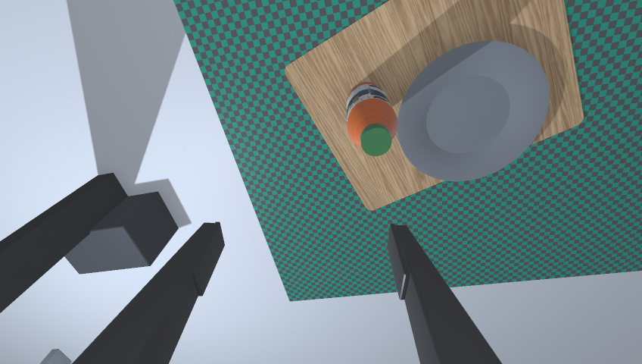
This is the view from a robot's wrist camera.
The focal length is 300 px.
Prompt: Judging by depth only, is the spot at x=118, y=192 nearer to the viewer than the spot at x=636, y=14? Write 1 for yes and 0 for no.
Response: 0

Prompt: Judging by depth only, is the spot at x=88, y=9 nearer to the viewer than the plate at x=473, y=111? Write 1 for yes and 0 for no.
Response: 0

Prompt: Judging by depth only, is the spot at x=222, y=220 nearer to the viewer than the bottle at x=370, y=118? Write 1 for yes and 0 for no.
Response: 0

Prompt: Judging by depth only, is the spot at x=598, y=357 nearer to the viewer than the spot at x=598, y=136? Write 1 for yes and 0 for no.
Response: 0

Prompt: Along the viewing direction, how far away is the spot at x=512, y=356 in inches? Tell me briefly.
Response: Approximately 79.7 inches.

Prompt: I want to know how far the bottle at x=370, y=118 is from the plate at x=473, y=111. (Unit: inches) Answer in a sentence.
Response: They're about 7.7 inches apart.

